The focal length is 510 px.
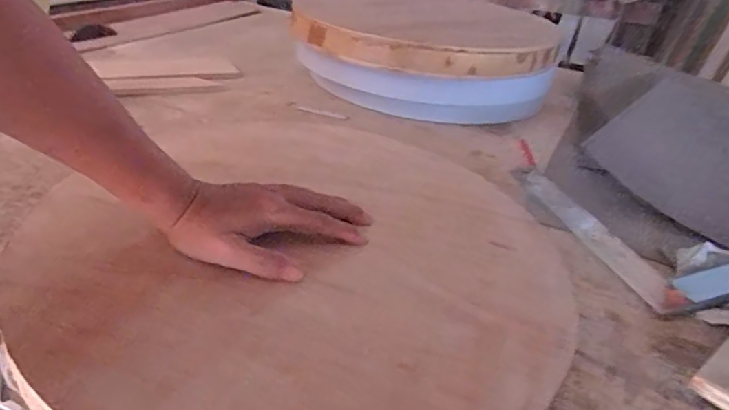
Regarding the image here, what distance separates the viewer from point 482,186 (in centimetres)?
60.3

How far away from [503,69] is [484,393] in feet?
1.870

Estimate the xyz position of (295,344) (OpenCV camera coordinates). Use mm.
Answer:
(-49, 99, 361)

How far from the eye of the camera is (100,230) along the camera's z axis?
44.5 centimetres

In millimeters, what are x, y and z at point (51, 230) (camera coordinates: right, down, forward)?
(-276, 23, 436)

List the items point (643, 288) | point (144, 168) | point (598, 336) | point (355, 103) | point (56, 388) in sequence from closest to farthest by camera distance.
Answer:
point (56, 388)
point (144, 168)
point (598, 336)
point (643, 288)
point (355, 103)

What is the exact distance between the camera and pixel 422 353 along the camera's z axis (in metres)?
0.376

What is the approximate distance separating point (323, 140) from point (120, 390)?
403 mm

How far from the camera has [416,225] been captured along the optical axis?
51.2 cm

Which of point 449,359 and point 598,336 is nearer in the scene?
point 449,359

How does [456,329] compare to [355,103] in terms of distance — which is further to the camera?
[355,103]

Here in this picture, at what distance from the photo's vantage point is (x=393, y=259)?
46.4 centimetres

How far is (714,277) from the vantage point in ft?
1.769

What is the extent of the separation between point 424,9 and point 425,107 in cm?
29.6

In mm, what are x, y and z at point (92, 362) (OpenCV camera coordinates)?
(-180, 104, 330)

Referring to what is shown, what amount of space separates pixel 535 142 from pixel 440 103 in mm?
174

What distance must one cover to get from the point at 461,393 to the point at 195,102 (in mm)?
680

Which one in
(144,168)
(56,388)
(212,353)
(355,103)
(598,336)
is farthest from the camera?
(355,103)

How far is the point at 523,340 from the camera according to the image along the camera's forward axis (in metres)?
0.404

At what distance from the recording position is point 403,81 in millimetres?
796

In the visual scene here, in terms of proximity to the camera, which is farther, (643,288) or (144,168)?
(643,288)

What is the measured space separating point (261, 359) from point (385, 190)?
0.266 metres

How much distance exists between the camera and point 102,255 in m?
0.420
